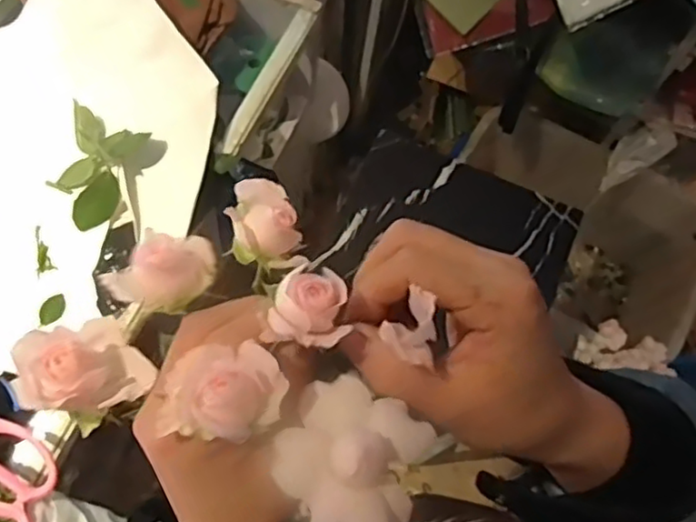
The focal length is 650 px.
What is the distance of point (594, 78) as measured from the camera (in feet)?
3.880

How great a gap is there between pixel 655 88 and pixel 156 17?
3.209 feet

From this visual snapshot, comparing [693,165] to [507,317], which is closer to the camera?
[507,317]

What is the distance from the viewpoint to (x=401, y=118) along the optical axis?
1760mm

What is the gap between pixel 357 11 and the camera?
4.735ft

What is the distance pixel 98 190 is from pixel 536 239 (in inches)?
23.18

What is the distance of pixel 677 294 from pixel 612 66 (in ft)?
2.024

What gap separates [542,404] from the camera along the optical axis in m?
0.261

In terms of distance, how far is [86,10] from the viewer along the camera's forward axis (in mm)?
692

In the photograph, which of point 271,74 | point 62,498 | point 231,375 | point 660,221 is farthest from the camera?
point 660,221

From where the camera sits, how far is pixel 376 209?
3.026ft

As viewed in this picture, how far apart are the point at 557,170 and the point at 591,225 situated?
0.554 feet

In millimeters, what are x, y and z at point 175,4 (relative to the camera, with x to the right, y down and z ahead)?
(-205, -305, 755)

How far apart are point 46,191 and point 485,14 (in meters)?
0.829

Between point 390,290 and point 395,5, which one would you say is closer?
point 390,290

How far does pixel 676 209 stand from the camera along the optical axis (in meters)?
1.434

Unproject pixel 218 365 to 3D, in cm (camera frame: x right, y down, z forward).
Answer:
(-4.5, 3.6, 22.1)

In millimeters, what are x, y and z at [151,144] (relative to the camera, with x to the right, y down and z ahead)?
(-210, -125, 679)

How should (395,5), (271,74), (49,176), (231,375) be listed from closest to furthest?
1. (231,375)
2. (49,176)
3. (271,74)
4. (395,5)

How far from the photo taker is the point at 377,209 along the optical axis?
920 millimetres

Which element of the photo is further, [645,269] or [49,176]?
[645,269]

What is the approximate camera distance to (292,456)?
226mm

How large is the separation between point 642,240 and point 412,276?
1.417 metres
